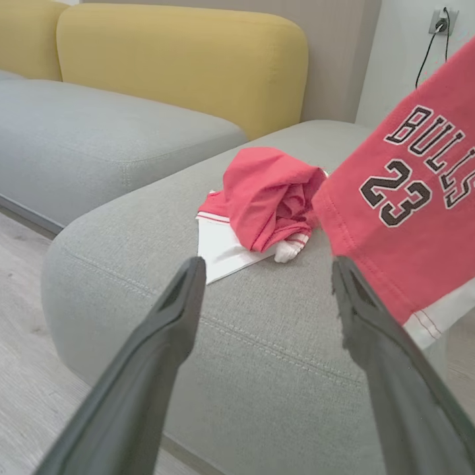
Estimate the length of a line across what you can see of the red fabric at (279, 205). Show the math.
Physical size ≈ 13.9 cm
Edge pixels: (227, 170), (312, 228)
Size in the image = √((312 - 227)² + (228 - 170)²) = 103 px
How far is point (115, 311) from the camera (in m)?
0.394
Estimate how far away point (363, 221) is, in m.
0.200
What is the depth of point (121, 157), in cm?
74.5
